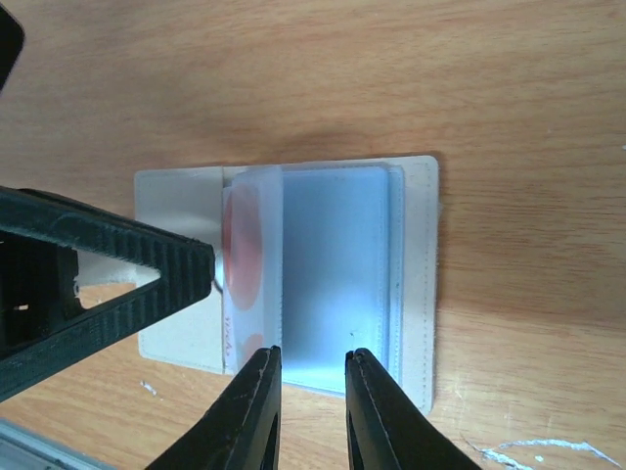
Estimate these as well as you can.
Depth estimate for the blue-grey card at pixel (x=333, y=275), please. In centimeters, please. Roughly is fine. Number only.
17
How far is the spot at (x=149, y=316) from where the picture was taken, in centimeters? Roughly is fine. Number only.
11
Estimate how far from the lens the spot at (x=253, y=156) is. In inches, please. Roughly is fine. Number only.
7
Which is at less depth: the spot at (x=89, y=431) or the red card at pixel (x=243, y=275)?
red card at pixel (x=243, y=275)
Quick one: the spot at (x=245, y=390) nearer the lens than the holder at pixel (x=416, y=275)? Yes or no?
yes
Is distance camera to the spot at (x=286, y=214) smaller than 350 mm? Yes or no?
yes
